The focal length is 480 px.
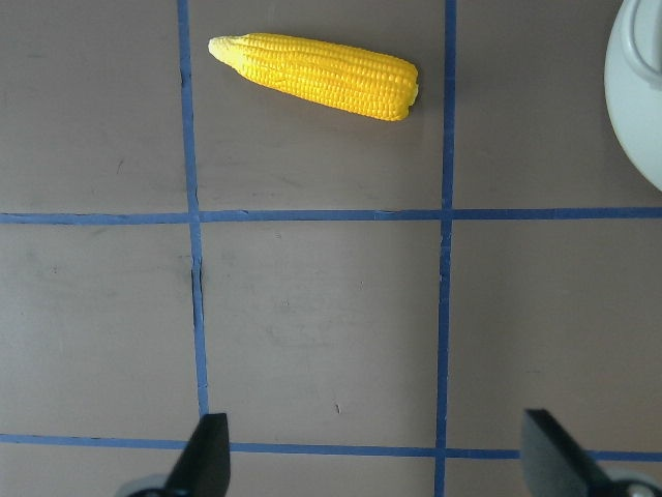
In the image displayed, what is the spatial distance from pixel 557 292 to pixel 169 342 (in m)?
0.38

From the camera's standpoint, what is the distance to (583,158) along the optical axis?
0.43 m

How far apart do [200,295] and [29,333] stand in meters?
0.19

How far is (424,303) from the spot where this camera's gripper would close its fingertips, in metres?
0.30

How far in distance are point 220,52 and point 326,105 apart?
0.333 ft

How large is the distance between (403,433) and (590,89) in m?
0.36

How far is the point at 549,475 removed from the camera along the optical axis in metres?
0.13

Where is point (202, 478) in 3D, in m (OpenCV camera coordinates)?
(-0.033, 0.056, 0.117)

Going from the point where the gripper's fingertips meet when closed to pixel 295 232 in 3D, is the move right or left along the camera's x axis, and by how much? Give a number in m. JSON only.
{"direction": "left", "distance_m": 0.050}

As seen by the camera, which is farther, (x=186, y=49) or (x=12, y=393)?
(x=12, y=393)

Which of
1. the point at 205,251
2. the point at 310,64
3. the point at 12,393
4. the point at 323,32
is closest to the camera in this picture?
the point at 310,64

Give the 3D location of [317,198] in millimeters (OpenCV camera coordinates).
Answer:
(-17, -46, 450)

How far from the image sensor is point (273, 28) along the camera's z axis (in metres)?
0.43

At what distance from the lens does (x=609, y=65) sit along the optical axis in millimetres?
390

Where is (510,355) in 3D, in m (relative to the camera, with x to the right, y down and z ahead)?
(0.167, 0.103, 0.458)

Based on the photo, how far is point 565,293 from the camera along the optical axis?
44.6 cm

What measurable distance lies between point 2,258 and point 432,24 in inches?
18.66

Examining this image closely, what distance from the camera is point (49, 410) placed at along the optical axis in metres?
0.50

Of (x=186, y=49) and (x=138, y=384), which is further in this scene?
(x=138, y=384)

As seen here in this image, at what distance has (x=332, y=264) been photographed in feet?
1.50

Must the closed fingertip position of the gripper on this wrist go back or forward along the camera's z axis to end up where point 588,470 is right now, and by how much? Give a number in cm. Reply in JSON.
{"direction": "back", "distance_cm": 5.0}

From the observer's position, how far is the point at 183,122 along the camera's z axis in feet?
1.47

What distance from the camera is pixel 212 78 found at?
1.450ft

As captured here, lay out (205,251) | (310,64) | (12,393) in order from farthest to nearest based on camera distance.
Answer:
1. (12,393)
2. (205,251)
3. (310,64)

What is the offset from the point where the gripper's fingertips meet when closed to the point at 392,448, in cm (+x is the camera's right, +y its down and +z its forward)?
(4.5, 14.3, 32.0)

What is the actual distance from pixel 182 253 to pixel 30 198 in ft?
0.53
